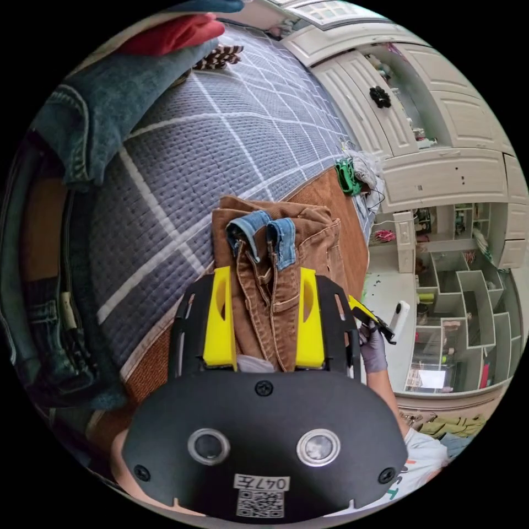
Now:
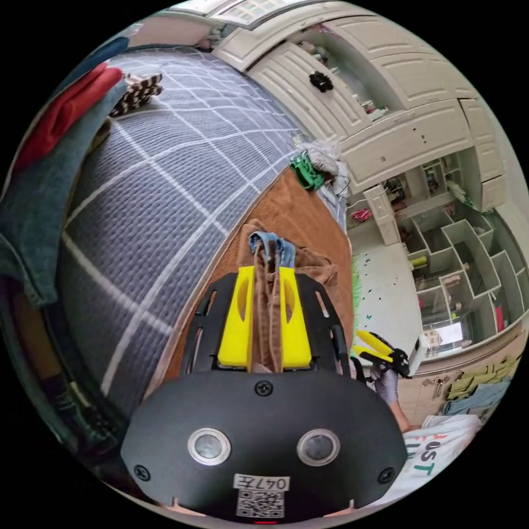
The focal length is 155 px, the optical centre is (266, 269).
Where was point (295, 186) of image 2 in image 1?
[336, 186]
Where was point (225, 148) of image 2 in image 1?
[284, 130]
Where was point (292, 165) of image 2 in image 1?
[337, 166]
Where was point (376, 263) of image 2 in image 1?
[386, 286]
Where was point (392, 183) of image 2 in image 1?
[422, 214]
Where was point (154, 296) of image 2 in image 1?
[197, 231]
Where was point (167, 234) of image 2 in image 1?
[224, 181]
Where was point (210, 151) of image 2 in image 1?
[272, 128]
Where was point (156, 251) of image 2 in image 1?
[211, 192]
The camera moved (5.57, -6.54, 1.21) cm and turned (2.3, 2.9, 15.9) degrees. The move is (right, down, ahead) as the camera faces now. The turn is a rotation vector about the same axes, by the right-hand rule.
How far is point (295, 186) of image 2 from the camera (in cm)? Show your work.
Match in image 1: (336, 186)
Lens distortion: too large to triangulate
Depth ≈ 77.1 cm
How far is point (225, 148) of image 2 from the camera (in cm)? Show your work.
Match in image 1: (284, 130)
Lens distortion: too large to triangulate
Depth ≈ 47.4 cm
